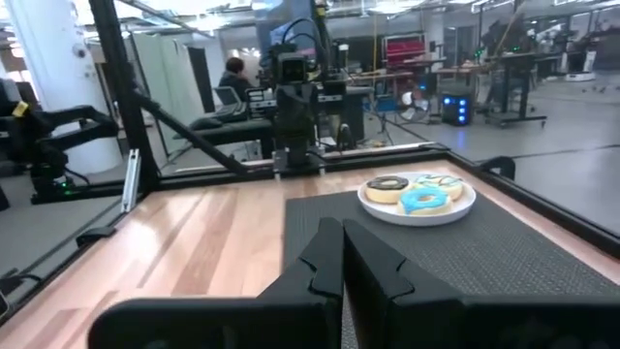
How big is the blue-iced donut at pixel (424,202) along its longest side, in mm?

roughly 79mm

